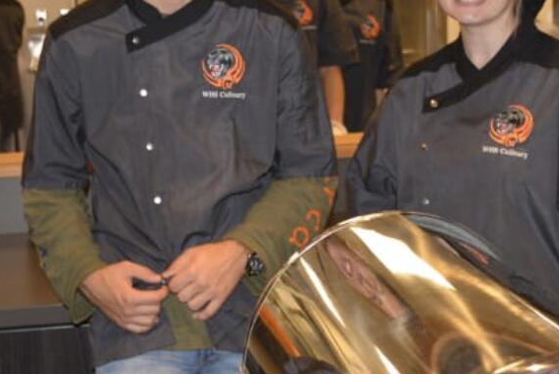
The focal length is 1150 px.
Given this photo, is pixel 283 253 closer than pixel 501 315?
No

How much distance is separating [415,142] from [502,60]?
0.18 metres

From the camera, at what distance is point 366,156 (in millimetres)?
1850

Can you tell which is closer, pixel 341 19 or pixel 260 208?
pixel 260 208

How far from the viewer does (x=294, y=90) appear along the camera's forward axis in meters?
1.86

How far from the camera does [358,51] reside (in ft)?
13.6

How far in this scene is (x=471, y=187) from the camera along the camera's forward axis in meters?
1.69

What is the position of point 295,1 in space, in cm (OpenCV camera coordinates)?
(5, -64, 395)

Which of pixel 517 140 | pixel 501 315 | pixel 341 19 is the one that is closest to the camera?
pixel 501 315

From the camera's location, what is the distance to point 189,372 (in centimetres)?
181

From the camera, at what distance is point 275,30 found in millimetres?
1854

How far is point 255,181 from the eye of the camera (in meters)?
1.82

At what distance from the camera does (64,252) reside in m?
1.80

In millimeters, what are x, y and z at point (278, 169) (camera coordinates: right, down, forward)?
(-2, -29, 1874)

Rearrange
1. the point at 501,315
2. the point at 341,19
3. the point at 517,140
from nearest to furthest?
the point at 501,315, the point at 517,140, the point at 341,19

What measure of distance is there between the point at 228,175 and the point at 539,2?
0.55 metres

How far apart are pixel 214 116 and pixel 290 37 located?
184 mm

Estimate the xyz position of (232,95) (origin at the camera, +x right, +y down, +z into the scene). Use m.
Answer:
(-0.08, -0.15, 1.82)

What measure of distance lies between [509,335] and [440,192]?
97 centimetres

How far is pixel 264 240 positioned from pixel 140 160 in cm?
23

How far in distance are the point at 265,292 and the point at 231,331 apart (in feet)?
2.57

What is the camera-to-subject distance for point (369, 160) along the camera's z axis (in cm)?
184

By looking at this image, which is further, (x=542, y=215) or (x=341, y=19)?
(x=341, y=19)
